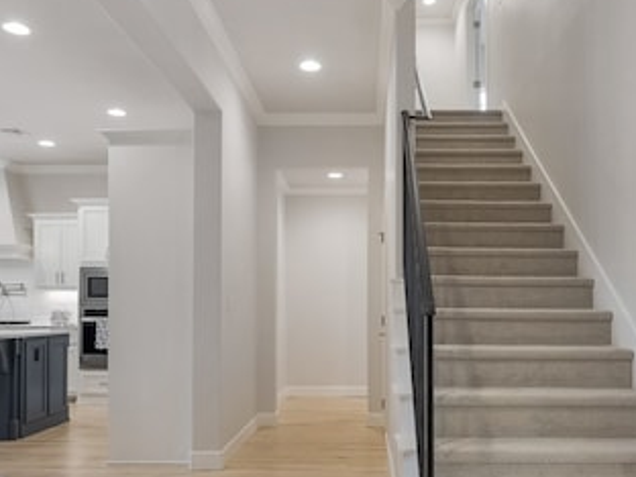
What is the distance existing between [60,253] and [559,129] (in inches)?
252

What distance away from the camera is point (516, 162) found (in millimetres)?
5248

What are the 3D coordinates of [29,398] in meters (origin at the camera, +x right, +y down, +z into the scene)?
(-2.61, 1.47, 6.09)

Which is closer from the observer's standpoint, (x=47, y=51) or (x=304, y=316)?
(x=47, y=51)

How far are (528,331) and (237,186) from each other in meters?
2.93

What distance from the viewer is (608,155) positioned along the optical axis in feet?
11.2

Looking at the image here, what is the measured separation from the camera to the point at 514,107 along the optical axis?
225 inches

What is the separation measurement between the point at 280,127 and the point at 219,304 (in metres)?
2.47

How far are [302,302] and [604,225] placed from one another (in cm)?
552

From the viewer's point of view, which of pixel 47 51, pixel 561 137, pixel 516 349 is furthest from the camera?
pixel 47 51

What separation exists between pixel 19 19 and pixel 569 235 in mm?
3736

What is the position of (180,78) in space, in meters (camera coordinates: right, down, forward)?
(-0.84, -0.97, 4.31)

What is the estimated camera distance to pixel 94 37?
15.7 ft

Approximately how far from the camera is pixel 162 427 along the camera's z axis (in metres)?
4.86

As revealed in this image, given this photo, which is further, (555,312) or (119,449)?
(119,449)

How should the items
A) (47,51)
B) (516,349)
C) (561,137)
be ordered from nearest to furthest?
(516,349) → (561,137) → (47,51)

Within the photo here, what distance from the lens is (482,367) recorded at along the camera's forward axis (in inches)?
124

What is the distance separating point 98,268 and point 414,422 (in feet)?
20.0

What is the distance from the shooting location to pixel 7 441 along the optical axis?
226 inches

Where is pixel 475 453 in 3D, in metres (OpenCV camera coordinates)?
(0.65, 0.88, 2.62)

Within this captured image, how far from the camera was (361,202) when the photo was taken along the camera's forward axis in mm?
8715

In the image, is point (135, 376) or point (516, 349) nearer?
point (516, 349)

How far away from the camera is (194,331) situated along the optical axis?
4.77 meters
